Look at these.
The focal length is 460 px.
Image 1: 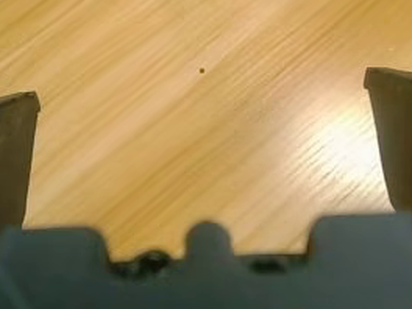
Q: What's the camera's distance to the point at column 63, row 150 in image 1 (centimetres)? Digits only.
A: 29.1
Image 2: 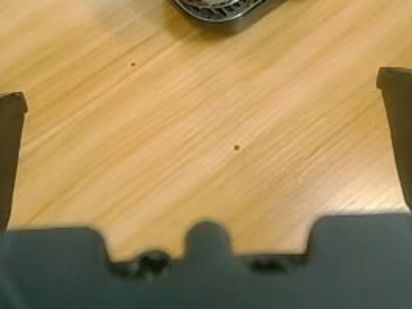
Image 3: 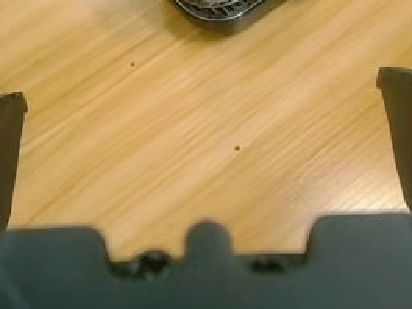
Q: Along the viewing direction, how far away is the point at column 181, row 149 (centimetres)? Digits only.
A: 30.7
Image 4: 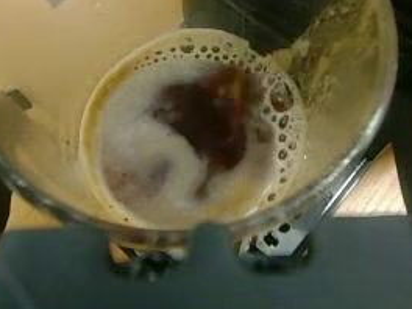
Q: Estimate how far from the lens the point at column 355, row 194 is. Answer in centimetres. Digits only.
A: 17.8
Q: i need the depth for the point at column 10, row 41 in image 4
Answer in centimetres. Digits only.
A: 8.5
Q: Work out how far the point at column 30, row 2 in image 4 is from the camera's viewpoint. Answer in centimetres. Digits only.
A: 8.8
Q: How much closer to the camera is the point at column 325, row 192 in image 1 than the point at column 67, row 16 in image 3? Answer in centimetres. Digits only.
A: 4.5
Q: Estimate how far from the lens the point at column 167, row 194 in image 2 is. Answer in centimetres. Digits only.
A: 29.8
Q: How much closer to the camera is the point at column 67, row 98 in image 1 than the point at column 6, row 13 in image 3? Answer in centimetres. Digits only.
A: 4.5
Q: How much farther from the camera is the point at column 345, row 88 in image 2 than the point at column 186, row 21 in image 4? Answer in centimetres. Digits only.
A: 20.0
